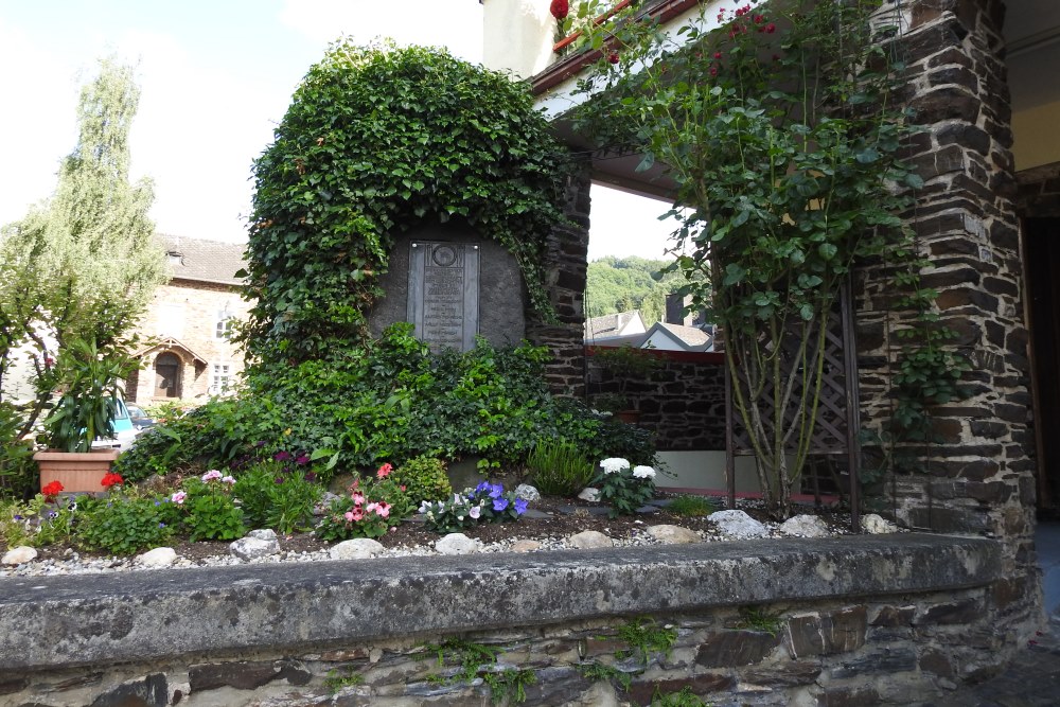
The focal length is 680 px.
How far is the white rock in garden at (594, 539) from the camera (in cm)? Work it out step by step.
Edges: (569, 542), (612, 539)
True span: about 19.8 cm
Apparent span = sqrt((612 - 569)^2 + (542 - 539)^2) = 43 px
Depth = focal length * true span / apparent span = 680 * 19.8 / 43 = 313.1 cm
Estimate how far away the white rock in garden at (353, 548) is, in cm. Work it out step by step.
Edges: (329, 551), (385, 548)
True span: about 23.7 cm
Apparent span = sqrt((385 - 329)^2 + (551 - 548)^2) = 56 px
Depth = focal length * true span / apparent span = 680 * 23.7 / 56 = 287.8 cm
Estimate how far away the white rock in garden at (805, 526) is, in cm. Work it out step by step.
Edges: (780, 526), (827, 526)
True span: about 24.2 cm
Apparent span = 827 - 780 = 47 px
Depth = focal length * true span / apparent span = 680 * 24.2 / 47 = 350.1 cm
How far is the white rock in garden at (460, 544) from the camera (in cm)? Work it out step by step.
Edges: (434, 545), (481, 545)
True span: about 20.2 cm
Apparent span = 481 - 434 = 47 px
Depth = focal length * true span / apparent span = 680 * 20.2 / 47 = 292.3 cm
